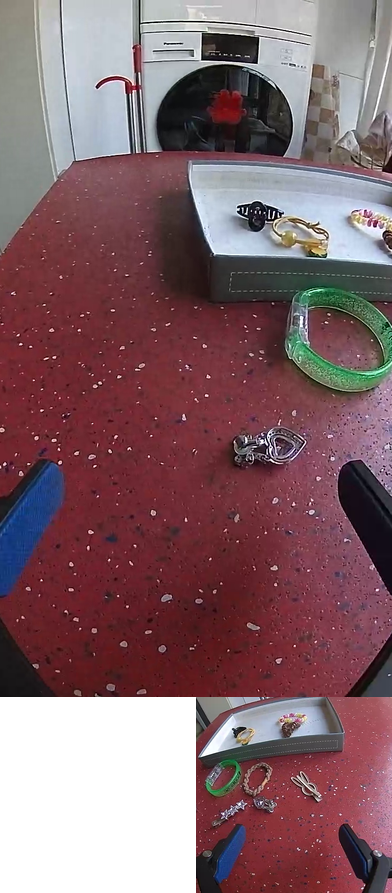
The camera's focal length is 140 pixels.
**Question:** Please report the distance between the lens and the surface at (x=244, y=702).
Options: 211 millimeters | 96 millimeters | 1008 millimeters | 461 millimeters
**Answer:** 1008 millimeters

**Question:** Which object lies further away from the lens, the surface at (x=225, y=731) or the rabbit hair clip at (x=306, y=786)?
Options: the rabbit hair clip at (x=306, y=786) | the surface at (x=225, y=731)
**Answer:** the surface at (x=225, y=731)

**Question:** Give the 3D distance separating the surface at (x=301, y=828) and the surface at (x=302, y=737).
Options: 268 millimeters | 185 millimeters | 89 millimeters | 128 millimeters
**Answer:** 128 millimeters

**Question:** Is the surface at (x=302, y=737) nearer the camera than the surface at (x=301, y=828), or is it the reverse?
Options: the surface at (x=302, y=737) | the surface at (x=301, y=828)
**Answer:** the surface at (x=301, y=828)

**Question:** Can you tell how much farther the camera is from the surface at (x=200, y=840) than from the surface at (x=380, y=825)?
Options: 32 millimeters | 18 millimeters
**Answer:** 32 millimeters

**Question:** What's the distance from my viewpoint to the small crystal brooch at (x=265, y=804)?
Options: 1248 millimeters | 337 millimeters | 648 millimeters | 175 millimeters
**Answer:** 175 millimeters

